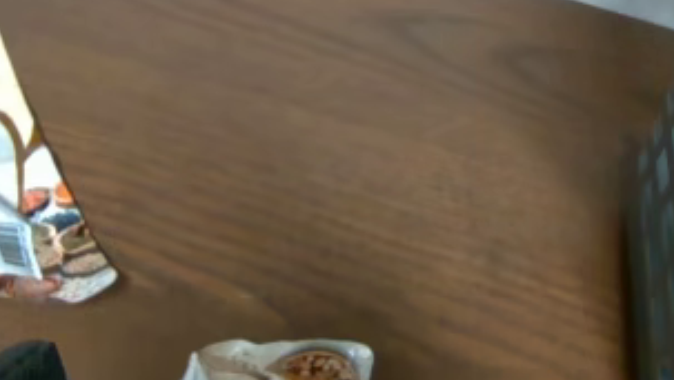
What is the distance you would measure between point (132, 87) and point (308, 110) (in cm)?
10.4

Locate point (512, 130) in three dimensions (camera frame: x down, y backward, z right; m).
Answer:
(-0.040, -0.467, 0.117)

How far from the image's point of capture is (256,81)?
1.501 ft

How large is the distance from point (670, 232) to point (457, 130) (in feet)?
0.521

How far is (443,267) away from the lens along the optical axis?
390 mm

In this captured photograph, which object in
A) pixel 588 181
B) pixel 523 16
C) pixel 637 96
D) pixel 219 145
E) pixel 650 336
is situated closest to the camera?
pixel 650 336

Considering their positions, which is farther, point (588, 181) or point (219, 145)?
point (588, 181)

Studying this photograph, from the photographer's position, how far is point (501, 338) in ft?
1.205

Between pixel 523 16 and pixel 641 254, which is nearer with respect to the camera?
pixel 641 254

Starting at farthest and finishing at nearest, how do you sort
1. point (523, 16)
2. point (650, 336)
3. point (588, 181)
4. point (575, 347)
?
point (523, 16)
point (588, 181)
point (575, 347)
point (650, 336)

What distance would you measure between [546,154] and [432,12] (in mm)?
151

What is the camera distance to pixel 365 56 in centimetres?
49.2

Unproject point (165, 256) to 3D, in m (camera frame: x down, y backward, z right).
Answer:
(0.032, -0.368, -0.083)

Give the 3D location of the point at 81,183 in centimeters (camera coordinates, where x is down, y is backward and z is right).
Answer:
(-0.4, -38.9, -13.1)

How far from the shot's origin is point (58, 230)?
0.362m

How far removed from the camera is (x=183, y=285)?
14.18 inches

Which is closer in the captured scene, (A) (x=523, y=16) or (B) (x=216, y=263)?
(B) (x=216, y=263)

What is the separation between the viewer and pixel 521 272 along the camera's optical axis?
0.396m

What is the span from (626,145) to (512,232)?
0.416ft

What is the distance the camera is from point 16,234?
1.144 feet

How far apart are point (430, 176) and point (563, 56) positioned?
18.0 centimetres

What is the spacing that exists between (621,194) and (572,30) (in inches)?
6.72

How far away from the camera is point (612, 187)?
17.67 inches
